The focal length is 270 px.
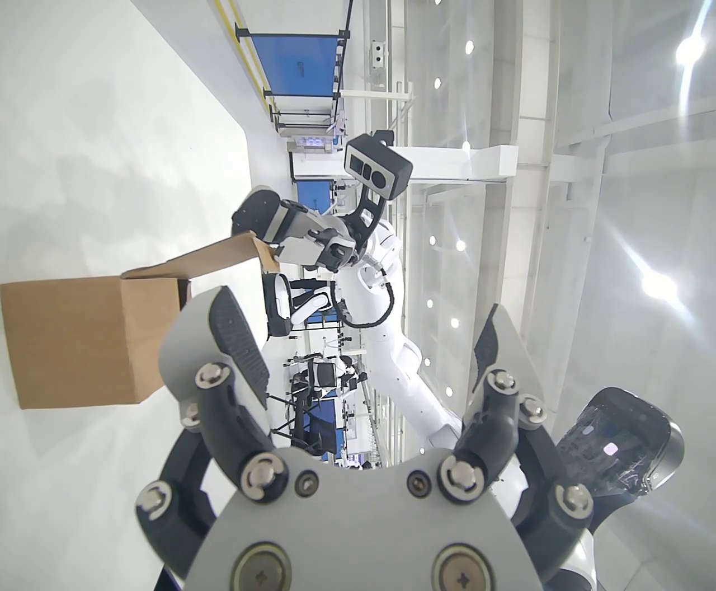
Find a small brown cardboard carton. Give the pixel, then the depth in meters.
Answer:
(73, 342), 0.143 meters

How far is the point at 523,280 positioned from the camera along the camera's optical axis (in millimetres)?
4501

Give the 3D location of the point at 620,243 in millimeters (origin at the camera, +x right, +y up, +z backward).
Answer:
(3449, 698, -3413)

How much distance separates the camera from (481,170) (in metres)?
4.384

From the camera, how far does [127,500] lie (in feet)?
0.747

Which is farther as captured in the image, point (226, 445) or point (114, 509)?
point (114, 509)

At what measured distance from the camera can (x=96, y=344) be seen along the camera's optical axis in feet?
0.480

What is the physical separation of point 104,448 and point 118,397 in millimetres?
119

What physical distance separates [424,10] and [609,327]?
6421 millimetres

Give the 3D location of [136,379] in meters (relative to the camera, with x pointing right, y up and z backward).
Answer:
(-0.139, -0.051, -0.155)

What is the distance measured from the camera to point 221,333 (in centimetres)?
8.6

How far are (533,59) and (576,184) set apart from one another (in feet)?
6.605

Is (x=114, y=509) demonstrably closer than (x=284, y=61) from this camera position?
Yes

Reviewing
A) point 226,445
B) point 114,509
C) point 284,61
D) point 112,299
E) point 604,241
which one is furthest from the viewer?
point 604,241

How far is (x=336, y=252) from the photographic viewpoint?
0.276 meters

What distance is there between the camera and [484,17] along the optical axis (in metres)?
4.004

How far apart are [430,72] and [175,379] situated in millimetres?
6889

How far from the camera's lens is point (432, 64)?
16.688 feet
